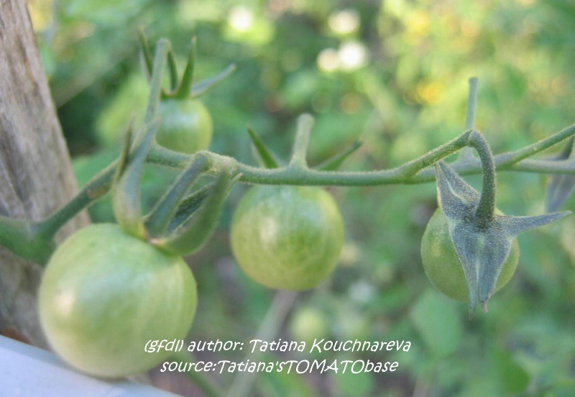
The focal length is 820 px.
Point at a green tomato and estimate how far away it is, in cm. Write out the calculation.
Position in the image: (114, 301)
Edges: (39, 300), (196, 301)
Size in pixels = sqrt((196 - 39)^2 + (301 - 300)^2) = 157 px
Physical size ≈ 2.2 cm
Depth = focal length * physical size / size in pixels = 820 * 2.2 / 157 = 11.5 cm
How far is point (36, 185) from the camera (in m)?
0.144
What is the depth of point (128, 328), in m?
0.113
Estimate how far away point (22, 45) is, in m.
0.136
